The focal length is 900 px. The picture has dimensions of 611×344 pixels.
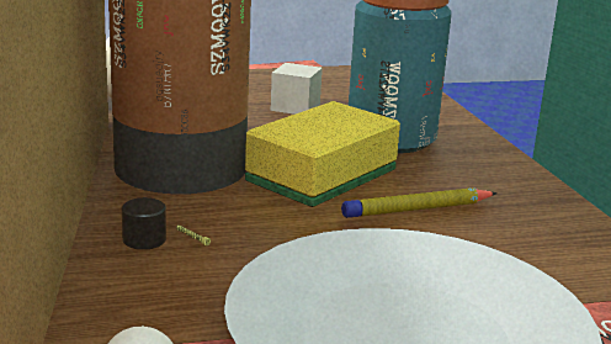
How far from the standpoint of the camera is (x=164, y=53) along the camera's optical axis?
0.524 meters

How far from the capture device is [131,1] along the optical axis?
20.42 inches

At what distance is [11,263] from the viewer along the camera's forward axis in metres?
0.334

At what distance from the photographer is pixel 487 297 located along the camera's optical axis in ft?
1.474

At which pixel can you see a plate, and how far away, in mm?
(413, 329), 424 mm

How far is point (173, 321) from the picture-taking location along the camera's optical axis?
42.5 centimetres

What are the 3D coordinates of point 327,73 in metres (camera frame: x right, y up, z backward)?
(0.019, 0.089, -0.816)

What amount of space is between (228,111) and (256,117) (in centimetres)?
14.4

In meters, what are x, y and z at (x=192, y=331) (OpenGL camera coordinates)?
(-0.053, -0.074, -0.419)

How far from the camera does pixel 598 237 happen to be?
1.755ft

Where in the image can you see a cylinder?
[143, 223]

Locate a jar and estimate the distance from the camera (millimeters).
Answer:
[402,52], 608 millimeters

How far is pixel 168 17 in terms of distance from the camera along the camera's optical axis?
1.691 feet

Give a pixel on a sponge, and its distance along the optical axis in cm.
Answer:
(320, 152), 54.2 cm

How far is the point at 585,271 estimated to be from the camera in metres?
0.495
